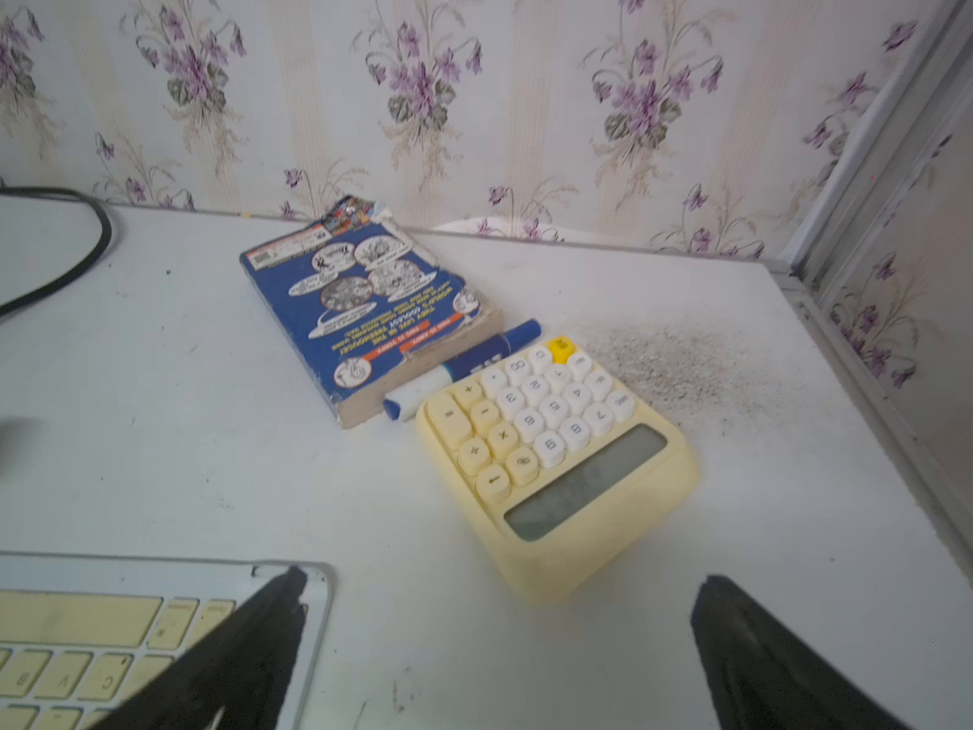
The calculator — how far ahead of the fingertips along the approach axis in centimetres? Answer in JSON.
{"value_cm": 11.4}
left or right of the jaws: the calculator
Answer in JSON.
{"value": "right"}
